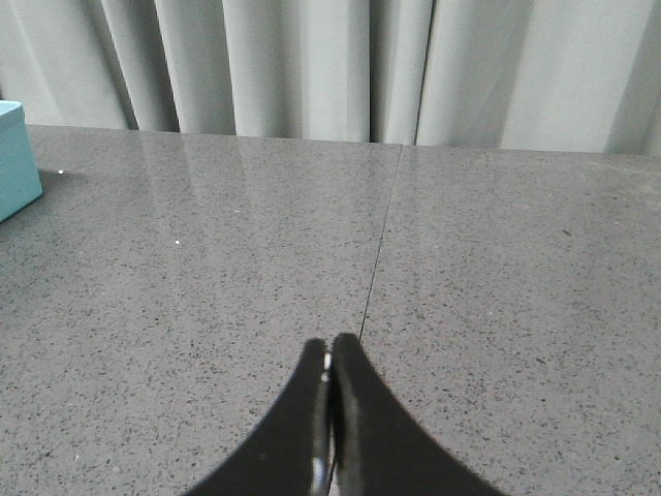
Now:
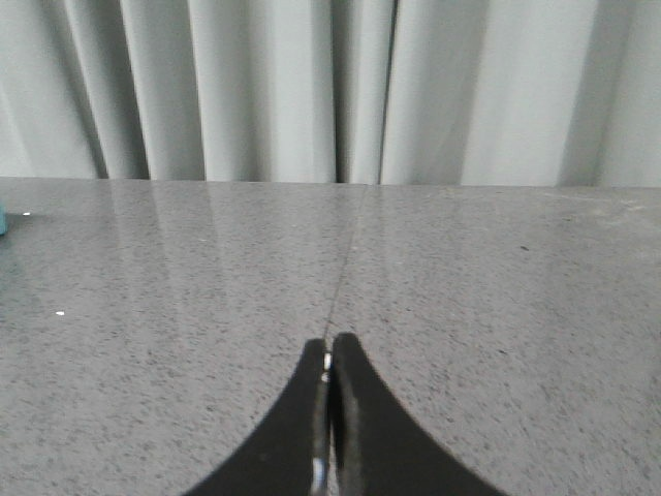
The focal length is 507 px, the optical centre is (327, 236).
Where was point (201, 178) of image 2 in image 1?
[232, 133]
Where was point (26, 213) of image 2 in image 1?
[60, 171]
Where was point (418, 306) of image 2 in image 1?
[455, 301]
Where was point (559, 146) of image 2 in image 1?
[612, 111]
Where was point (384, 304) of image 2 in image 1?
[421, 297]
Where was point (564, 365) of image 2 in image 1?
[602, 379]
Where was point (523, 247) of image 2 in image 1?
[565, 231]
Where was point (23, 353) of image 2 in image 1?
[71, 340]
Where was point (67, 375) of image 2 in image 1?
[116, 367]
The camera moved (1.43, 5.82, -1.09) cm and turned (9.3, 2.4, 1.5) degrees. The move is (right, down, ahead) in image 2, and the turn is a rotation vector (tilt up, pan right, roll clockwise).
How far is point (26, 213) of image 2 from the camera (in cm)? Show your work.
In image 1: (60, 171)
Lens distortion: small
Corrected for the turn = (60, 171) rotated by (-9.3, -2.4, -1.5) degrees = (34, 261)
Parallax in y = 261 - 213 = 48 px
Pixels from centre = 261 - 236 = 25 px
Depth = (focal length * move down - pixels from centre * move ahead) / parallax = (507 * 5.82 - 25 * (-1.09)) / 48 = (2950.74 - (-27.25)) / 48 = 2977.99 / 48 = 62.0 cm
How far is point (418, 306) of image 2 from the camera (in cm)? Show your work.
In image 1: (455, 301)
Lens distortion: small
Corrected for the turn = (455, 301) rotated by (-9.3, -2.4, -1.5) degrees = (439, 383)
Parallax in y = 383 - 306 = 77 px
Pixels from centre = 383 - 236 = 147 px
Depth = (focal length * move down - pixels from centre * move ahead) / parallax = (507 * 5.82 - 147 * (-1.09)) / 77 = (2950.74 - (-160.23)) / 77 = 3110.97 / 77 = 40.4 cm
